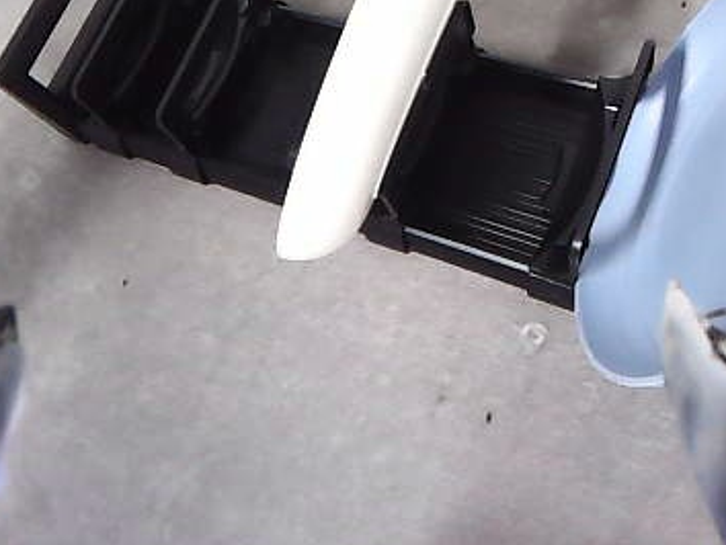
After a 170 mm push forward along its pointing axis, is the end effector still shy of the rack at (x=277, y=105)?
yes

What's the sideways correction so the jaws line up with the rack at (x=277, y=105)? A rough figure will do.
42 mm to the left

